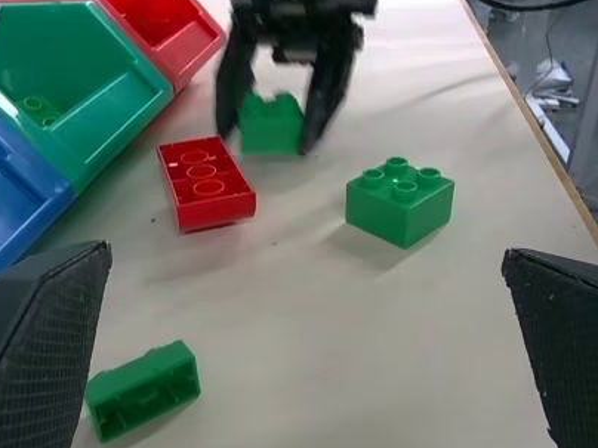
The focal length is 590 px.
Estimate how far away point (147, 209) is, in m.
0.271
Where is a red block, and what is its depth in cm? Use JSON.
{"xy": [210, 189], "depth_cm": 24.8}
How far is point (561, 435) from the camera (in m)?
0.083
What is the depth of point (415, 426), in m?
0.157
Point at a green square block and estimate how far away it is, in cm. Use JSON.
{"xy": [270, 123], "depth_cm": 29.6}
